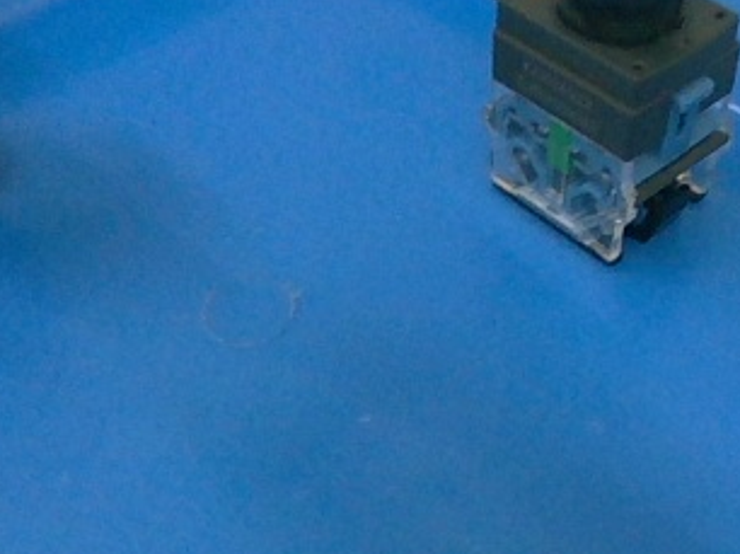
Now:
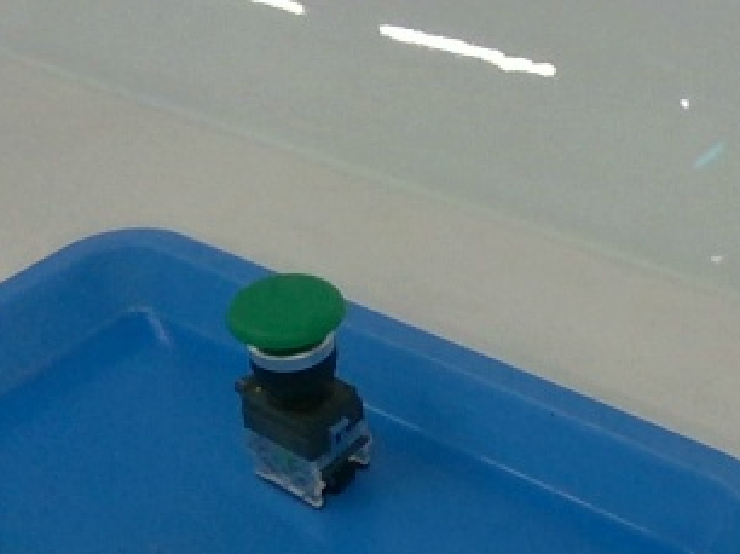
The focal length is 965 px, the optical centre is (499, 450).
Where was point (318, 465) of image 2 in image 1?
[633, 173]
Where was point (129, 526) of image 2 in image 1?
[254, 247]
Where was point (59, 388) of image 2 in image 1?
out of view
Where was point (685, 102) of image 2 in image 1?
out of view
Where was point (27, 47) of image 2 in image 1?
out of view
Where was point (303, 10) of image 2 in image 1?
out of view
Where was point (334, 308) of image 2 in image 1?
out of view
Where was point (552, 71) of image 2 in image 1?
out of view
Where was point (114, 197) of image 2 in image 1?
out of view
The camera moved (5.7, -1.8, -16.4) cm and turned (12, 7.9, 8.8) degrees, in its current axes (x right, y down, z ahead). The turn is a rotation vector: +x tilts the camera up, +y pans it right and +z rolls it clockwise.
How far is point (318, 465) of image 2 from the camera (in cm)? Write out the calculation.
Same point in image 1: (633, 173)
Lens distortion: small
Corrected for the turn = (633, 173) rotated by (-12, -7.9, -8.8) degrees = (470, 377)
Shift in x = 470 - 318 = 152 px
Pixels from centre = 470 - 499 = -29 px
Depth = (focal length · move right - pixels from centre · move ahead) / shift = (965 · 5.7 - (-29) · (-16.4)) / 152 = (5500.5 - 475.6) / 152 = 5024.9 / 152 = 33.1 cm
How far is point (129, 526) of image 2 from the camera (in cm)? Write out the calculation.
Same point in image 1: (254, 247)
Lens distortion: small
Corrected for the turn = (254, 247) rotated by (-12, -7.9, -8.8) degrees = (98, 498)
Shift in x = 98 - 129 = -31 px
Pixels from centre = 98 - 499 = -401 px
Depth = (focal length · move right - pixels from centre · move ahead) / shift = (965 · 5.7 - (-401) · (-16.4)) / (-31) = (5500.5 - 6576.4) / (-31) = -1075.9 / (-31) = 34.7 cm
